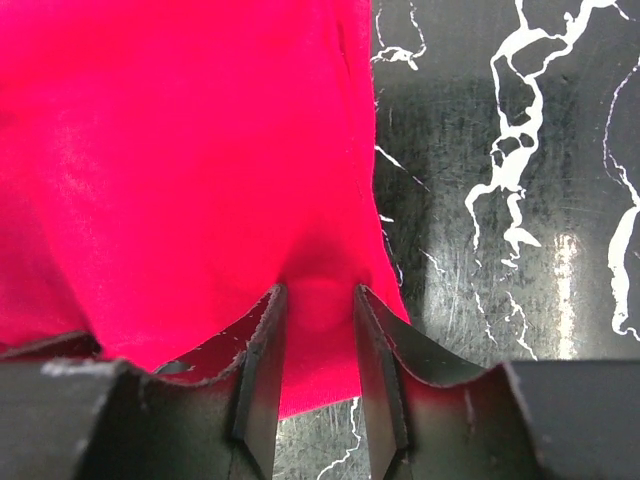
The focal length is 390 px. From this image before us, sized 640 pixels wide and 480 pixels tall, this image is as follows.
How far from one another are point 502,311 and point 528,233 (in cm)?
3.2

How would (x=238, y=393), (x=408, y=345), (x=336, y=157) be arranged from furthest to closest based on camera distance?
1. (x=336, y=157)
2. (x=408, y=345)
3. (x=238, y=393)

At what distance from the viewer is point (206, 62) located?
131mm

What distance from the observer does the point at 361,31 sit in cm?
13.5

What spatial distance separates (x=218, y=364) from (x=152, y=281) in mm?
82

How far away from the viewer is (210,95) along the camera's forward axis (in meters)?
0.13

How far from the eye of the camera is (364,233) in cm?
13.9

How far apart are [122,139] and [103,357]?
8.4cm

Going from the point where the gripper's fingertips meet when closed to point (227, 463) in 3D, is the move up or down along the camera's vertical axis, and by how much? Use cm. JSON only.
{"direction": "down", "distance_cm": 1.7}

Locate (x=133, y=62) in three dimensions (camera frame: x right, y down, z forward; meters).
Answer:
(-0.065, -0.062, 0.132)

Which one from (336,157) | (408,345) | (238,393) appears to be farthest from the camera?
(336,157)

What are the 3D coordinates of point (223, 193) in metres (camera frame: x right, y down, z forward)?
(-0.036, -0.018, 0.139)

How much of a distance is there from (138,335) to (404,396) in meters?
0.13

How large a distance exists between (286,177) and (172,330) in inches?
2.86

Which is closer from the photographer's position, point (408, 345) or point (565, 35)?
point (408, 345)

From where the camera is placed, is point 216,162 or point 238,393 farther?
point 216,162

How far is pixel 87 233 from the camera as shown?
14.3 cm

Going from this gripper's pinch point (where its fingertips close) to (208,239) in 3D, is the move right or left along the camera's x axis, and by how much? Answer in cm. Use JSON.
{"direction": "left", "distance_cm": 4.0}

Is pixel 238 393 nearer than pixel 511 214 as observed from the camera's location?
Yes

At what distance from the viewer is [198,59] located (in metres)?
0.13

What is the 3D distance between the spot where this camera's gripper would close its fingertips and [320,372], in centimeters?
3.0

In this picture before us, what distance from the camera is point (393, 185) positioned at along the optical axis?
152mm

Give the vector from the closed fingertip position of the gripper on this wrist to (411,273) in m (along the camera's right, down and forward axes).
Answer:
(0.037, -0.008, 0.007)

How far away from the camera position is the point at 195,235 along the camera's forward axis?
14.2 cm

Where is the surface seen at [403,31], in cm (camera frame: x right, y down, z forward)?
(3.0, -7.9, 14.5)

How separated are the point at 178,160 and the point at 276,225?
4.1cm

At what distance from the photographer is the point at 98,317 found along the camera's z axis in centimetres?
14.8
